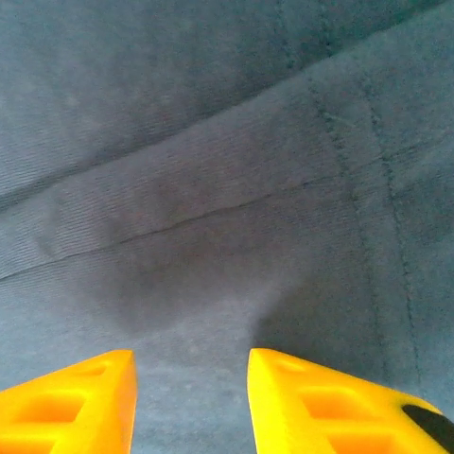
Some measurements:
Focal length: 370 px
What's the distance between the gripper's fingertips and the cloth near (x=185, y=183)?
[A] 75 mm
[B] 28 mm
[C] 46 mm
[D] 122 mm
[C]
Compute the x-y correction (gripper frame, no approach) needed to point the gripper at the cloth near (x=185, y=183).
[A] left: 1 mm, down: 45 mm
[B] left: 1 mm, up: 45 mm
[B]
